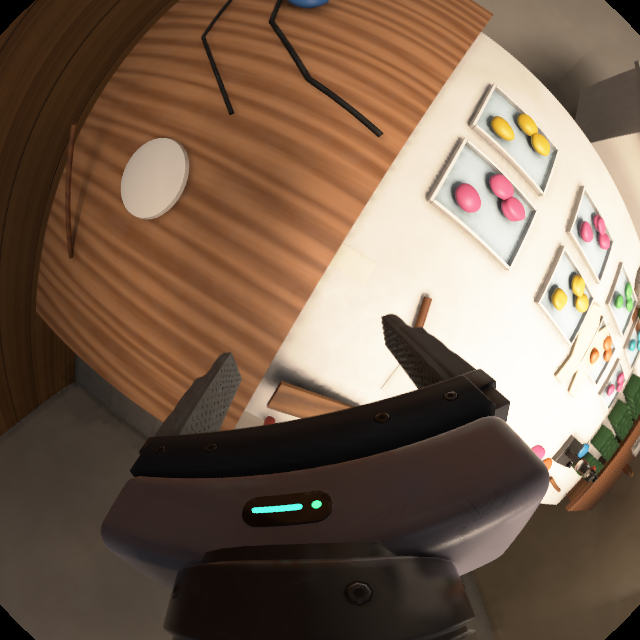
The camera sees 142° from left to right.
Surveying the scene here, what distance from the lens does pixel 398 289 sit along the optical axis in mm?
518

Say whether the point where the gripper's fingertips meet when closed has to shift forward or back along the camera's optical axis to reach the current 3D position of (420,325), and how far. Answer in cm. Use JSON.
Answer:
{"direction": "forward", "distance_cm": 33.2}

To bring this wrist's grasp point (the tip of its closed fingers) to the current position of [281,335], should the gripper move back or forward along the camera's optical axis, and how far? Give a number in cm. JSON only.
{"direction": "forward", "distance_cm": 35.3}

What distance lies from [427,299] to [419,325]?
5.7cm

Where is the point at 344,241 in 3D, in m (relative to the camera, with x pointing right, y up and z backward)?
(0.048, 0.155, -0.492)

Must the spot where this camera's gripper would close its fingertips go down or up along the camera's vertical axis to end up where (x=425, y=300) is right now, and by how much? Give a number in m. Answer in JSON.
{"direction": "up", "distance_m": 0.062}

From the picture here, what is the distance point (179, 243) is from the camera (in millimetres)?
483

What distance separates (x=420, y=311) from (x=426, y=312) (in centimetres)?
1.3

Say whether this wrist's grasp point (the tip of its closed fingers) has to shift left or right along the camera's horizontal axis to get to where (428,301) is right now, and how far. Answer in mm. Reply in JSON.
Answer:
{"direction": "right", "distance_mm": 234}

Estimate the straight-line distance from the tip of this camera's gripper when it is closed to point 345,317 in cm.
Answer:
35.8

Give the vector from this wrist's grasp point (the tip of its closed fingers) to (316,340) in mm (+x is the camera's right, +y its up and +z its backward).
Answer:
(1, -23, -366)

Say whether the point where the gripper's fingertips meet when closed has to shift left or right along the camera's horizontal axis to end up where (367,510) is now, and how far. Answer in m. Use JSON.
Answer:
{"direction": "right", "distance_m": 0.017}

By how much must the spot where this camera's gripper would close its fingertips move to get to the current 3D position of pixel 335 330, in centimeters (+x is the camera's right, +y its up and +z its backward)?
(4.1, -0.1, -35.9)

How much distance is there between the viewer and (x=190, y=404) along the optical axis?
0.376ft

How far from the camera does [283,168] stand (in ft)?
1.451

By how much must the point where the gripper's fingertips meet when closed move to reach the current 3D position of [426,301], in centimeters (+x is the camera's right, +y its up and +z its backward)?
(23.0, 6.0, -32.1)

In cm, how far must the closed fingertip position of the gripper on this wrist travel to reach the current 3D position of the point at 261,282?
35.4

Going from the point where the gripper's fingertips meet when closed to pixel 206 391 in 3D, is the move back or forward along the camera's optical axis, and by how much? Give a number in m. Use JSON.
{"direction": "back", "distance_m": 0.056}

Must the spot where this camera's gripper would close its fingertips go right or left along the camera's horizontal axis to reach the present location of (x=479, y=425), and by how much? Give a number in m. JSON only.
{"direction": "right", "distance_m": 0.046}
